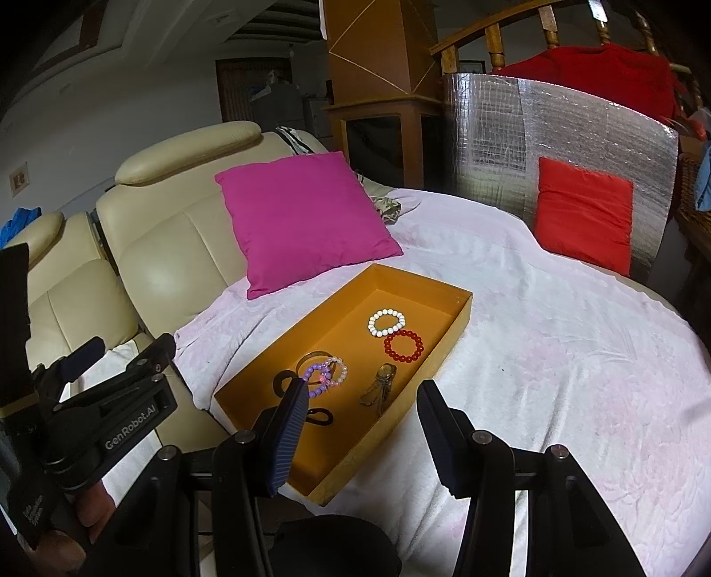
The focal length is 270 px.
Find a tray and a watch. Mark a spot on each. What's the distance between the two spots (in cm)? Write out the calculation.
Tray: pixel (397, 414), depth ≈ 30.2 cm
Watch: pixel (381, 386), depth ≈ 36.3 cm
Gap across the image ≈ 2.3 cm
Depth gap = 36.3 - 30.2 = 6.1 cm
Straight-line distance = √(gap across the image² + depth gap²) = √(2.3² + 6.1²) = 6.5 cm
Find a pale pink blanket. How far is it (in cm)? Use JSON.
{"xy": [556, 355], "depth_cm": 35.4}
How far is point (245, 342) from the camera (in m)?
0.481
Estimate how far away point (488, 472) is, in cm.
6.2
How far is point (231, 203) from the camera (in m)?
0.583
